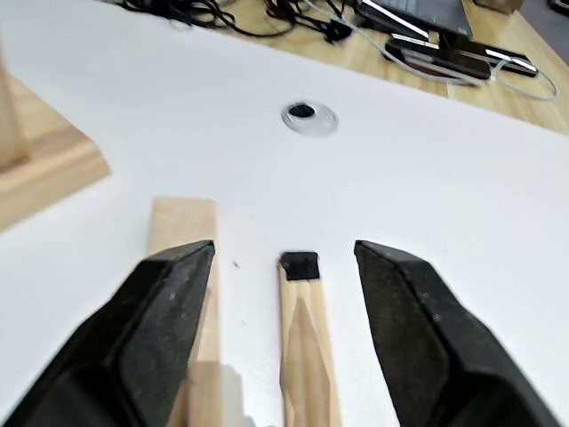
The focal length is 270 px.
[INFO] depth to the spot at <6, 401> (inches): 4.5
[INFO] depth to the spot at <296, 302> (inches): 6.1
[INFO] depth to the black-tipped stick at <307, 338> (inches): 5.7
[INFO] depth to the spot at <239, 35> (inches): 14.4
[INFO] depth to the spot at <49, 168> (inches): 6.5
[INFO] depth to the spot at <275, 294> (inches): 6.4
